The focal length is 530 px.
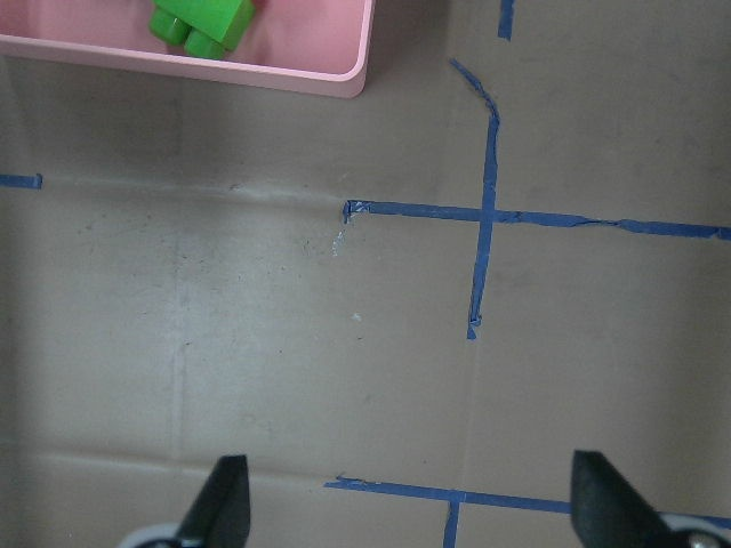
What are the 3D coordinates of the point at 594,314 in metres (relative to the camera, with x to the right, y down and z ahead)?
(0.183, 0.033, 0.428)

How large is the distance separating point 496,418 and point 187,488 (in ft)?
0.917

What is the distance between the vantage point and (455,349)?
17.34 inches

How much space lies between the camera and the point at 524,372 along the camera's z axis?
0.438 meters

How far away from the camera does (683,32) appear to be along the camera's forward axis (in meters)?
0.395

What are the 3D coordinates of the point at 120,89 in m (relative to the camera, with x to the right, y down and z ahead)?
(-0.202, -0.151, 0.434)

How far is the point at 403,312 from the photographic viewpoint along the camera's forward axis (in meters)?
0.440

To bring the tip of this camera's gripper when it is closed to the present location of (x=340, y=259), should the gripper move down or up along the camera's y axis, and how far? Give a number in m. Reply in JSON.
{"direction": "up", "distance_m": 0.069}

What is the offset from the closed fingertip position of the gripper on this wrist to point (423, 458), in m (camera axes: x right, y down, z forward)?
(0.036, 0.100, 0.294)

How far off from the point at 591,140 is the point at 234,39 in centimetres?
28.5

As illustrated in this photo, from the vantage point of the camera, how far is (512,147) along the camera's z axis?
1.365 feet

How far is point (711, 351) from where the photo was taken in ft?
1.395

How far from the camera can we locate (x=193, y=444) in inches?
18.48

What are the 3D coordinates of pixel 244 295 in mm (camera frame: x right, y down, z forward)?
(-104, 18, 448)

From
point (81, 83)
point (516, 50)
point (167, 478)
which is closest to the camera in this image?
point (516, 50)

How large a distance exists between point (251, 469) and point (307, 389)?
0.296ft

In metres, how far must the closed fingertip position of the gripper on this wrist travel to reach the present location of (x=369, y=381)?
0.291

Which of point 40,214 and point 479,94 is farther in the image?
point 40,214

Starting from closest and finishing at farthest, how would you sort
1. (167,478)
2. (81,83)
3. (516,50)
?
(516,50), (81,83), (167,478)

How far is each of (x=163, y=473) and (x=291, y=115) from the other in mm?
332

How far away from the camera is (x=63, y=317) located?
0.463m

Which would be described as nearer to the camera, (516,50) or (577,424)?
(516,50)

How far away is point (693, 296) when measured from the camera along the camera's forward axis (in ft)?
1.380

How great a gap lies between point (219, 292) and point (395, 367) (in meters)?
0.161

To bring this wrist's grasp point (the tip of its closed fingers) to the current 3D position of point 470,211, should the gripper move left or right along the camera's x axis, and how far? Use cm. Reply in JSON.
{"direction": "right", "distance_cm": 7.0}

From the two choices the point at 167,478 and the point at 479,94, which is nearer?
the point at 479,94

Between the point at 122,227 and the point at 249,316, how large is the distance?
13.1 centimetres
